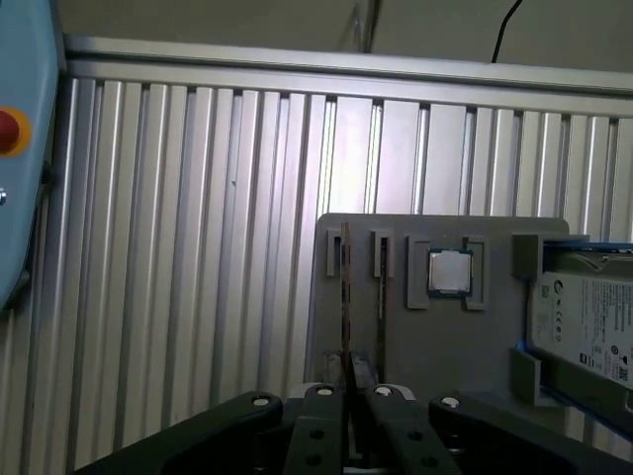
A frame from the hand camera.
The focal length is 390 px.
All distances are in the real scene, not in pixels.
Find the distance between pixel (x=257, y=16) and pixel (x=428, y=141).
7.5 in
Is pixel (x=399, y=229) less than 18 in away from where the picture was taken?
Yep
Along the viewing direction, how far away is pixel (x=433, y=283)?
12.0 in
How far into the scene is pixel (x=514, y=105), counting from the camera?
12.8 in
